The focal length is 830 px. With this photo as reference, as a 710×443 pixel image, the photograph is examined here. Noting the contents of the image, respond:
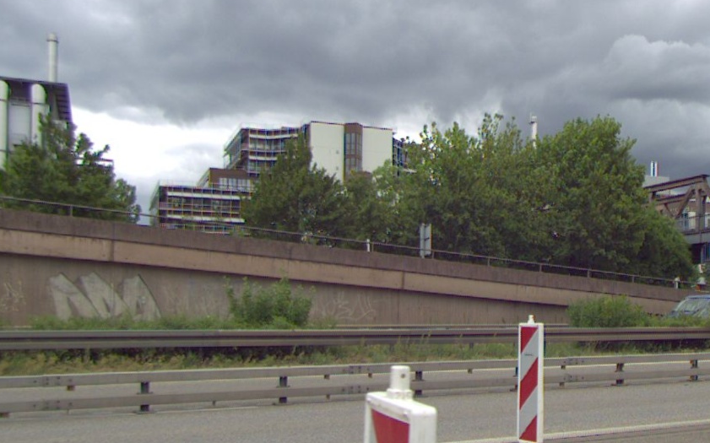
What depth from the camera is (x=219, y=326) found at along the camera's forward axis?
15.9 m

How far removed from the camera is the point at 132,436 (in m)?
8.70

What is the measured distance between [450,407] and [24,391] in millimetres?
6051

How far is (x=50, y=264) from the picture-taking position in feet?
87.0

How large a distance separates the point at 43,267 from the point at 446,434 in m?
20.6

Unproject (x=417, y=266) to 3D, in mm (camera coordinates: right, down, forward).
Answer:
(2343, 1606, 30882)

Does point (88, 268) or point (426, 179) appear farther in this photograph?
point (426, 179)

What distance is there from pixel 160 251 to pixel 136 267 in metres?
0.94

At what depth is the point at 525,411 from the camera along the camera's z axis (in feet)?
24.1

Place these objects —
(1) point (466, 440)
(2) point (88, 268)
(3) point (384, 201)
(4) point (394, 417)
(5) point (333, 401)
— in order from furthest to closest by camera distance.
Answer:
(3) point (384, 201)
(2) point (88, 268)
(5) point (333, 401)
(4) point (394, 417)
(1) point (466, 440)

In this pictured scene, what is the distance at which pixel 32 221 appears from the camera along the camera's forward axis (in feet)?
85.2

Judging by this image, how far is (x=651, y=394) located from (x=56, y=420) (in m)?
8.06

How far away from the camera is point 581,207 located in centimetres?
4825

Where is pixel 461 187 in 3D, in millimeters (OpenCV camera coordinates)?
(5784, -1753, 44801)

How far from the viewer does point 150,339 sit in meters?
15.4

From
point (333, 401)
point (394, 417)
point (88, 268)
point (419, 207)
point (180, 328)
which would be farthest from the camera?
point (419, 207)

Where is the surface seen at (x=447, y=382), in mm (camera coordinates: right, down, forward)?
(1482, 2464, 13056)

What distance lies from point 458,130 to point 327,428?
147ft

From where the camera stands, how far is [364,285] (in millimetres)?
30449

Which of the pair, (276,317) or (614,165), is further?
(614,165)

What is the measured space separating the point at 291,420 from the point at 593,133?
153ft

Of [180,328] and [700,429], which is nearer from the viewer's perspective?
[700,429]

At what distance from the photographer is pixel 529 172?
56095 millimetres
